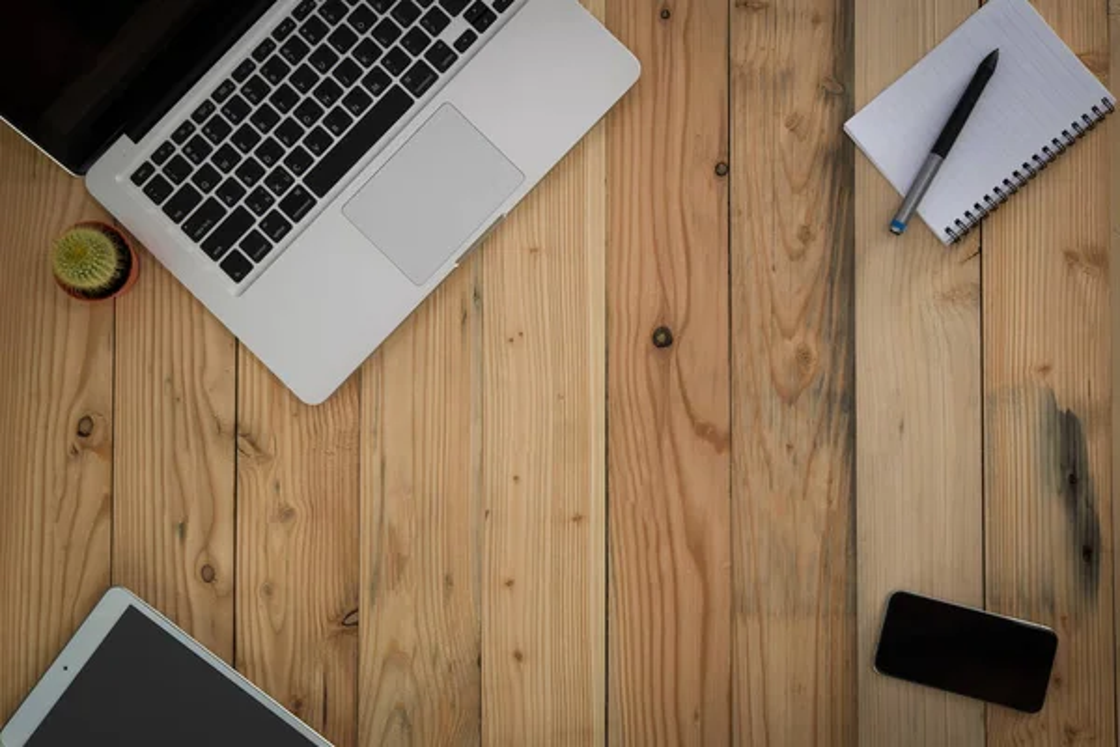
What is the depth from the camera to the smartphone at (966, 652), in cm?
87.1
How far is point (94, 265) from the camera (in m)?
0.859
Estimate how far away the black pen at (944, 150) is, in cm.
86.3
